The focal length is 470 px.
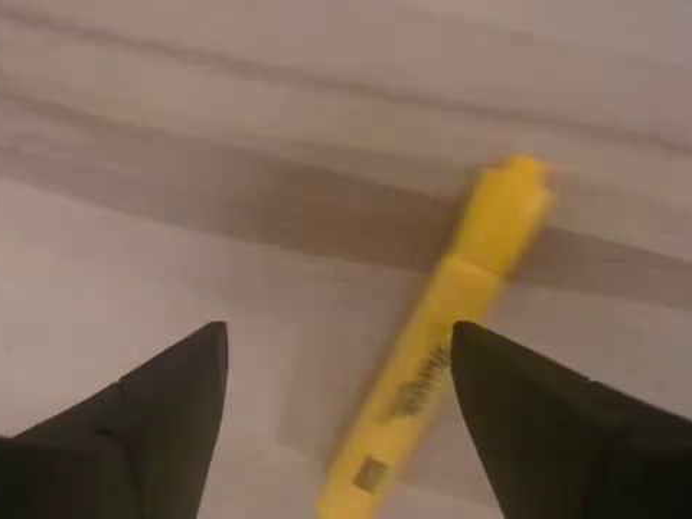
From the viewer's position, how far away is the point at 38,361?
0.157 m

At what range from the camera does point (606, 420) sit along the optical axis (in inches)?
2.63

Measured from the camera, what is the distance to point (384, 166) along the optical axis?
135 mm

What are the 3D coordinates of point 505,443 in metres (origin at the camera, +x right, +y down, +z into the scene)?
(0.028, 0.033, 0.087)

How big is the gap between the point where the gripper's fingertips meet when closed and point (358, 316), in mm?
36

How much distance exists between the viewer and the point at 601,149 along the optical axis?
131 mm

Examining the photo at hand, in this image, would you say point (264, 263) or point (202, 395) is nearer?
point (202, 395)

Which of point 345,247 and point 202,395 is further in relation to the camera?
point 345,247

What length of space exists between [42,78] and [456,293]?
139 mm

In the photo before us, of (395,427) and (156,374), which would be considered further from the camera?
(395,427)

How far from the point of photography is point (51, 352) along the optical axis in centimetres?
15.5

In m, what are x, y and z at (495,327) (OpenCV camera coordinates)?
(0.044, 0.020, 0.143)

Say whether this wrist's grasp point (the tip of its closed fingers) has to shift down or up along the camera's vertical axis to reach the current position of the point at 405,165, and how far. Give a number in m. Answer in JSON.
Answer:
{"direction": "up", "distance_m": 0.046}

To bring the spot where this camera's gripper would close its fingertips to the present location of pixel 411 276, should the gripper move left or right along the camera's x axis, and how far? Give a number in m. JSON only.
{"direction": "right", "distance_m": 0.020}

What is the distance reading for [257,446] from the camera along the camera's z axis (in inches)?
6.21

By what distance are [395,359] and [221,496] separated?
0.284 ft

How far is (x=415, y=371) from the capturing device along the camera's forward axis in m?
0.131

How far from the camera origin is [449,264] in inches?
4.99

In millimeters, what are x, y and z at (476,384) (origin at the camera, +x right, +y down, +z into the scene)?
(26, 25, 96)

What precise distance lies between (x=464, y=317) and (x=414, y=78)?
6.6 centimetres

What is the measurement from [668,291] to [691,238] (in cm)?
1.5

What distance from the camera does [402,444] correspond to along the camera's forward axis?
0.135 m

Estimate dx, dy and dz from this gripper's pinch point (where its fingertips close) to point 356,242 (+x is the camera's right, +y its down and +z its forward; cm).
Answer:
(0.4, -2.4, 3.1)

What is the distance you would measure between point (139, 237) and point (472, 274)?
10.1 centimetres

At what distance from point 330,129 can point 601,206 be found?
7.7 centimetres
